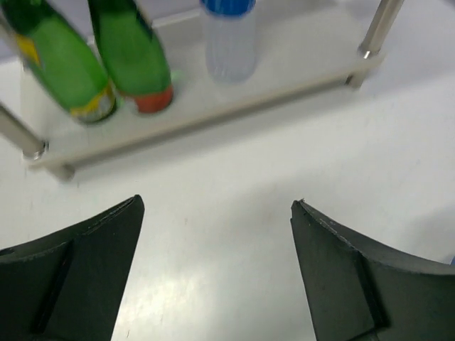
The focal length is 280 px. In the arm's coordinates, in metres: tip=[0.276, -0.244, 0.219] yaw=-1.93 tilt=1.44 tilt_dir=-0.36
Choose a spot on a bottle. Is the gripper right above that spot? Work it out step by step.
Bottle: pixel (64, 64)
Spot straight below the gripper: (221, 280)
Offset right in the picture: about -0.158 m
Offset up in the picture: about 0.170 m
Picture right, in the arm's axes = (cos(yaw), sin(yaw)) = (cos(-1.93), sin(-1.93)) = (-0.352, -0.936)
Picture up, in the arm's axes = (-sin(yaw), cos(yaw)) = (0.936, -0.352)
Move = offset right * picture right + offset up * picture up = -0.158 * (-0.352, -0.936) + 0.170 * (0.936, -0.352) = (0.215, 0.088) m
Target = tip + move = (0.276, -0.244) + (0.215, 0.088) = (0.491, -0.156) m
Length of the move = sqrt(0.215^2 + 0.088^2) = 0.232 m
Lined up (within 0.02 m)? 0.232 >= 0.02, so no
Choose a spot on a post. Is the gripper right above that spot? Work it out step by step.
Post: pixel (13, 129)
Spot straight below the gripper: (221, 280)
Offset right in the picture: about -0.223 m
Offset up in the picture: about 0.128 m
Picture right, in the arm's axes = (cos(yaw), sin(yaw)) = (cos(-1.93), sin(-1.93)) = (-0.352, -0.936)
Picture up, in the arm's axes = (-sin(yaw), cos(yaw)) = (0.936, -0.352)
Move = offset right * picture right + offset up * picture up = -0.223 * (-0.352, -0.936) + 0.128 * (0.936, -0.352) = (0.198, 0.164) m
Target = tip + move = (0.276, -0.244) + (0.198, 0.164) = (0.474, -0.080) m
Length of the move = sqrt(0.198^2 + 0.164^2) = 0.257 m
Lined up (within 0.02 m)? 0.257 >= 0.02, so no
